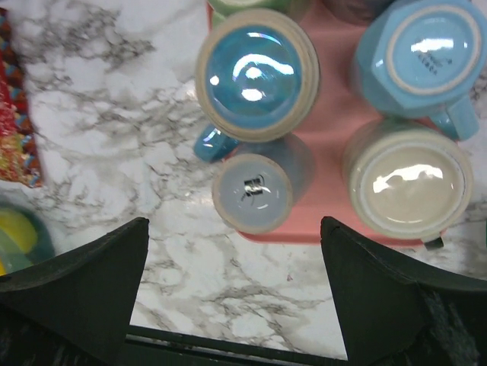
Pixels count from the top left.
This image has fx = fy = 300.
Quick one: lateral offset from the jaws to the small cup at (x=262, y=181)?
20 mm right
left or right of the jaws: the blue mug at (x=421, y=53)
Right
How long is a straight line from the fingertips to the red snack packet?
383 mm
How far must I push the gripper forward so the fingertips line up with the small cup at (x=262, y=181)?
73 mm
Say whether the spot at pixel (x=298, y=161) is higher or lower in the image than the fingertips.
Higher
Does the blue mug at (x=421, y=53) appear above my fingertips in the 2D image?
Yes
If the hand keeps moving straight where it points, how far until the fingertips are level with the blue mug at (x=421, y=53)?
83 mm
